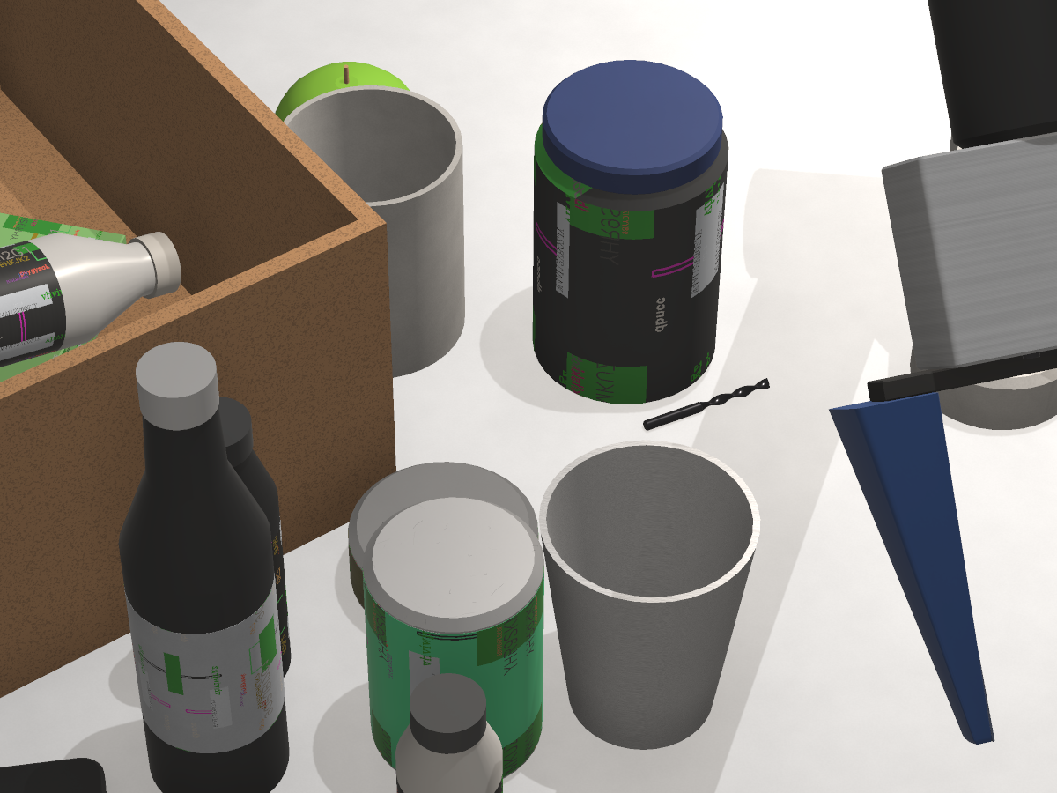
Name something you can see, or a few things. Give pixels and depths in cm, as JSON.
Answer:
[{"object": "jar", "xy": [628, 231], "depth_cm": 131.2}, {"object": "cup", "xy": [651, 550], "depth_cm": 125.7}]

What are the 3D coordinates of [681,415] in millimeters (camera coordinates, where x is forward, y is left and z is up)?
(1387, -73, -9)

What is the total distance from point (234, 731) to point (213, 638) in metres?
0.061

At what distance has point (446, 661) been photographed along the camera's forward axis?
1.168m

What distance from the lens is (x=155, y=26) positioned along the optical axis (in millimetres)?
1337

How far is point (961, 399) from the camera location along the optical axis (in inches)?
54.11

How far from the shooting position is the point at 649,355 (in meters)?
1.368

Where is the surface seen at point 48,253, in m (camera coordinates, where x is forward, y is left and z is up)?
(1.345, 0.223, 0.066)

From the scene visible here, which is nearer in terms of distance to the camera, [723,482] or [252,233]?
[723,482]

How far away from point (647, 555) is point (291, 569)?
0.561 feet

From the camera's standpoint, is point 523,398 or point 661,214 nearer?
point 661,214

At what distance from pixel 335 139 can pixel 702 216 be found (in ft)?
0.647

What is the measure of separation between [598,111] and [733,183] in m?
0.207

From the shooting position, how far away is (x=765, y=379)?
55.27 inches

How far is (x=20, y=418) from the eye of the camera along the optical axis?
1.170m

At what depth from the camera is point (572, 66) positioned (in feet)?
5.193

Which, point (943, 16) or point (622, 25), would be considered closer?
point (943, 16)

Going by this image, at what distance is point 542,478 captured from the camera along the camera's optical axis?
1.362 meters
